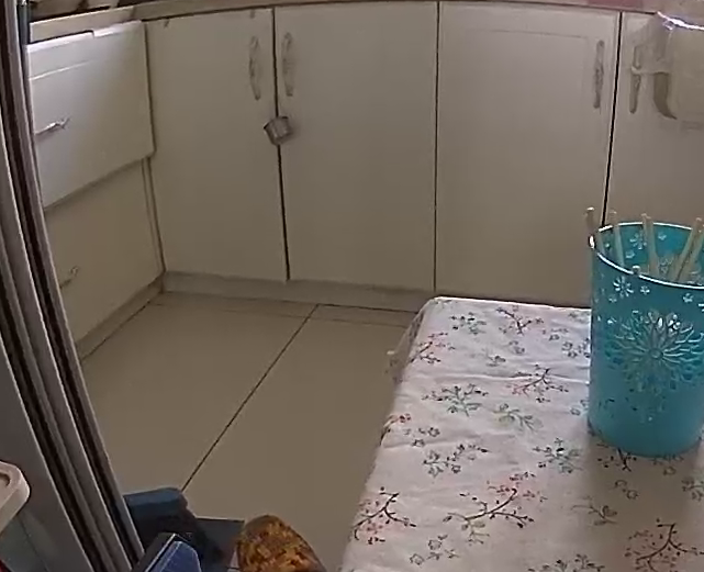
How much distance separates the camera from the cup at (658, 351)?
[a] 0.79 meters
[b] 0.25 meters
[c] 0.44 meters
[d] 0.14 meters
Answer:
c
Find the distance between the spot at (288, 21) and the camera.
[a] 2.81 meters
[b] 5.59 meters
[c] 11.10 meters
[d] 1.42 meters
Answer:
d
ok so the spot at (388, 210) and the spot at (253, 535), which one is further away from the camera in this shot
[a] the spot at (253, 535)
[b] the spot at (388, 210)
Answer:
b
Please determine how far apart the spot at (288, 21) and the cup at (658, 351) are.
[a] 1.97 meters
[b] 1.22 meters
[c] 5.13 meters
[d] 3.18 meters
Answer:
b
